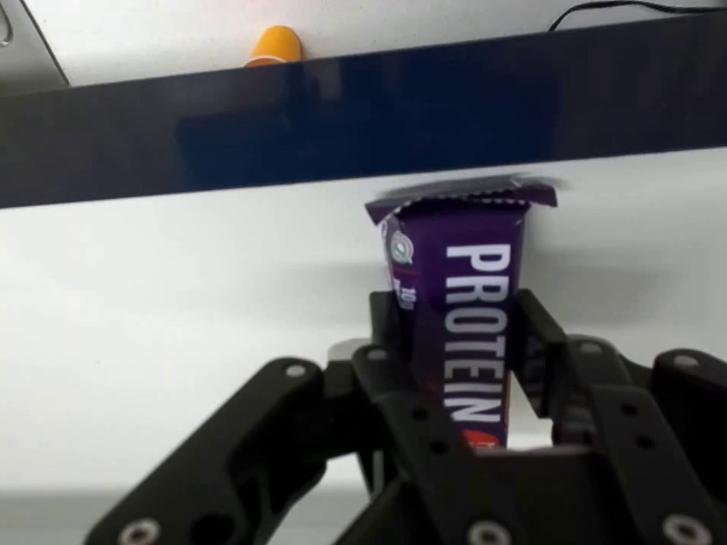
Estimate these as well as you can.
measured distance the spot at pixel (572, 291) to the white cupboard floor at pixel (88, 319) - 18 centimetres
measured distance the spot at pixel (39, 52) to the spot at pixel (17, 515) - 70 centimetres
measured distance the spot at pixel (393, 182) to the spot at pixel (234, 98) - 8 centimetres
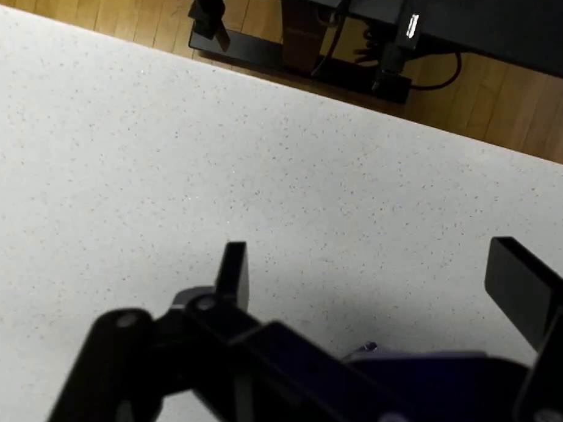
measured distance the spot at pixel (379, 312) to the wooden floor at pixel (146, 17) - 113 centimetres
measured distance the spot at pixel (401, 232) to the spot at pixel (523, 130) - 106 centimetres
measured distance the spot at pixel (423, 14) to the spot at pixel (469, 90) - 100 centimetres
